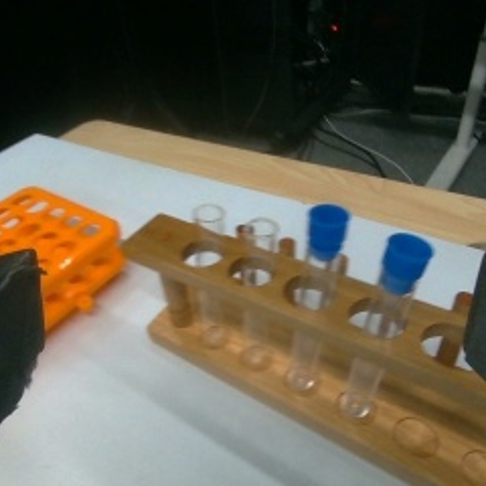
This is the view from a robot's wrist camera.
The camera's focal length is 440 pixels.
How wide is the blue cap @ x=329, y=217, so I know how far to open the claw?
1.4 centimeters

The blue cap @ x=329, y=217 — how long is it?
(A) 5.4 centimeters
(B) 2.2 centimeters
(C) 3.5 centimeters
B

Any idea how far the light wooden test tube rack @ x=446, y=436 is from the blue cap @ x=329, y=217?
(A) 4.1 centimeters
(B) 8.7 centimeters
(C) 12.7 centimeters
(D) 6.0 centimeters
C

